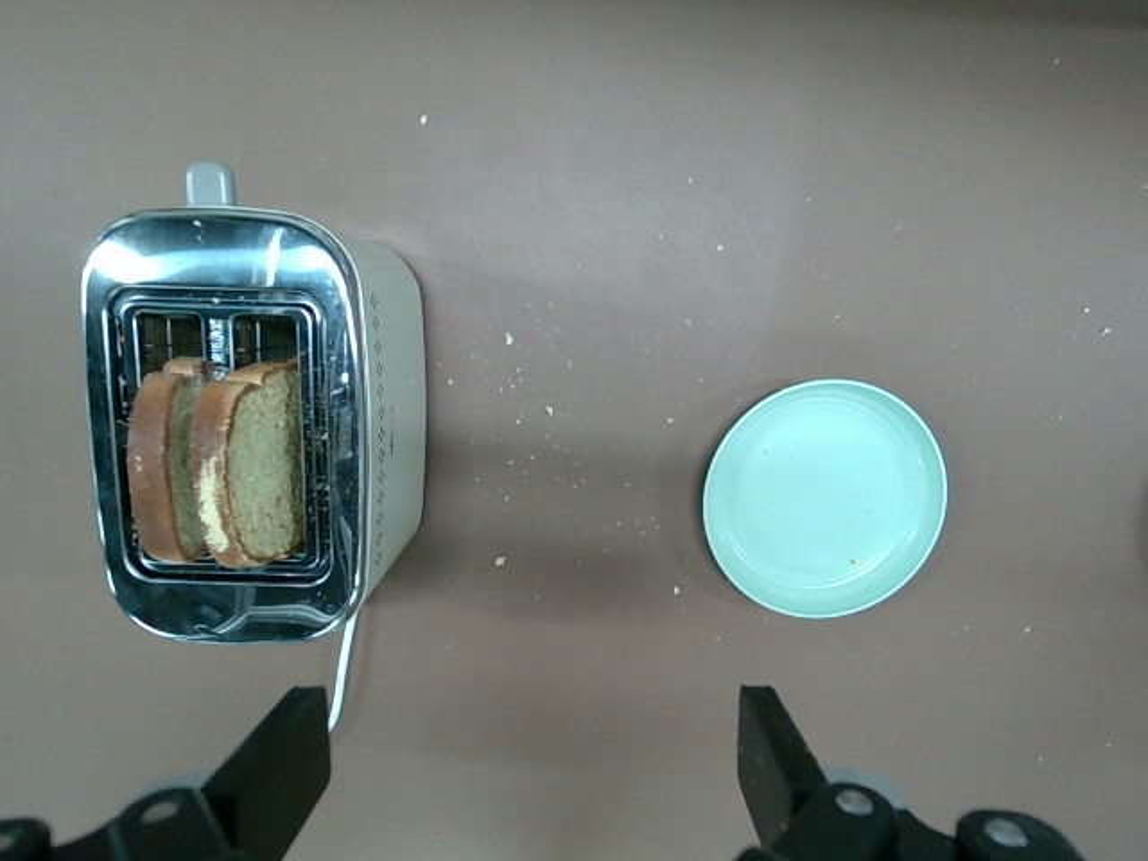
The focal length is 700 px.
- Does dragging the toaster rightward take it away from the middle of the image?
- no
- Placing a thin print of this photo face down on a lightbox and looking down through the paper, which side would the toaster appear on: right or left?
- right
